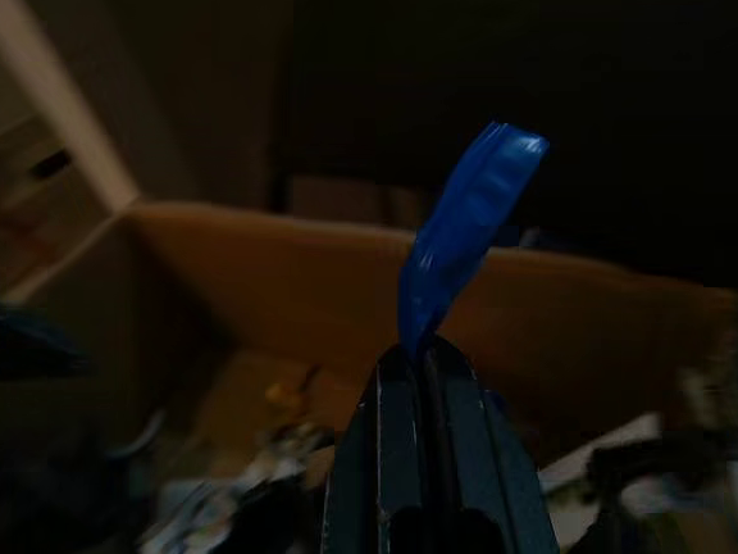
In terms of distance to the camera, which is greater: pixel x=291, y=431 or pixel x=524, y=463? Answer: pixel x=291, y=431
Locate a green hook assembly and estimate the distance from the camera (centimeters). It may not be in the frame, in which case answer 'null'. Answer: null
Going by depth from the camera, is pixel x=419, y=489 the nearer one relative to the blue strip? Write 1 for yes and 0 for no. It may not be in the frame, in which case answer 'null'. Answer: 1
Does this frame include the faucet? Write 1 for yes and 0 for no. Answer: 0
